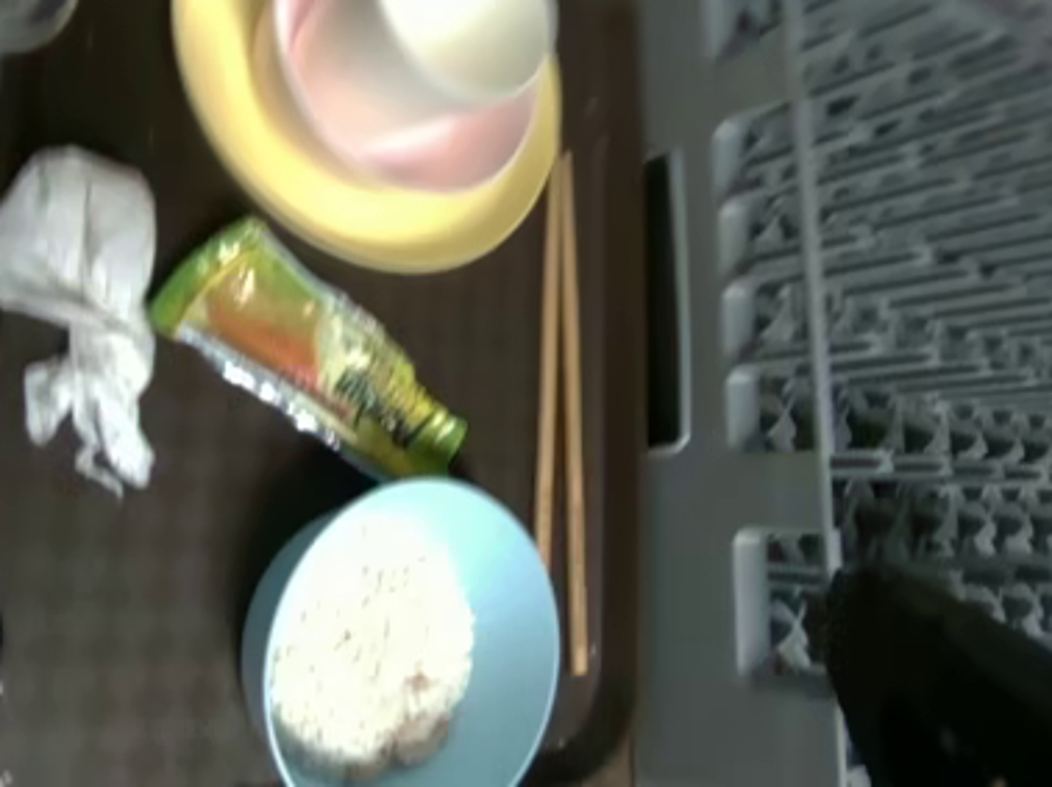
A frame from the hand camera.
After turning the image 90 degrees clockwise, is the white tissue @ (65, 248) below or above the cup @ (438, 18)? above
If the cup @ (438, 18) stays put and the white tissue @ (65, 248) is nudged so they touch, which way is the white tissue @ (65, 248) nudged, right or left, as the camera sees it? right
